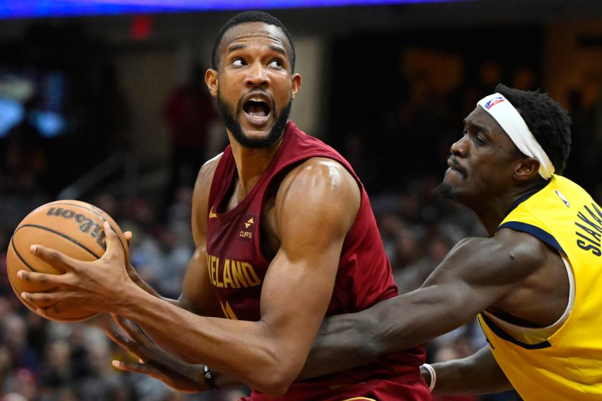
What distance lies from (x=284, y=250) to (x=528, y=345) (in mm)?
1319

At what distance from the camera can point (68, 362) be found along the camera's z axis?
17.3 meters

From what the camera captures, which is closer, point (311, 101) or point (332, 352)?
point (332, 352)

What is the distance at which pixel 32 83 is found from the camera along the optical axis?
3116 centimetres

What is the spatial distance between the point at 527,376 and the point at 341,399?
107 cm

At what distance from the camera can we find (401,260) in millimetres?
17719

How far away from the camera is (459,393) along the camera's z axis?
8430mm

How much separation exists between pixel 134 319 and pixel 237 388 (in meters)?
9.56

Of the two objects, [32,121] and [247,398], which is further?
[32,121]

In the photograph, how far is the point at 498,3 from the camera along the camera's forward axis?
64.0ft

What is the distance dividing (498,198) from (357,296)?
3.33ft

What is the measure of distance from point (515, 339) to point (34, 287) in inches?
83.8

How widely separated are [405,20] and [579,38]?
150 inches

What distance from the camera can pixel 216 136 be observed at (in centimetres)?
2677

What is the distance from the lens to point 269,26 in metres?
7.04

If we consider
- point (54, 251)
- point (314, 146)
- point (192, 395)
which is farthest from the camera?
point (192, 395)

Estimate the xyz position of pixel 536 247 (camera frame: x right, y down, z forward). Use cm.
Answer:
(89, 18, 696)

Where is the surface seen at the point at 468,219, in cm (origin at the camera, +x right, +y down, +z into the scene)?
(170, 19, 1872)

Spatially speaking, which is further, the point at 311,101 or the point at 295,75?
the point at 311,101

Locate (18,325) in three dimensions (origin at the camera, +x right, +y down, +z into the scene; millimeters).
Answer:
(-2746, 1216, 18000)

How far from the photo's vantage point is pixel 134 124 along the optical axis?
98.4ft

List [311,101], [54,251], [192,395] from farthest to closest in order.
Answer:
[311,101] > [192,395] > [54,251]

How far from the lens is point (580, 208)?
7.41 m
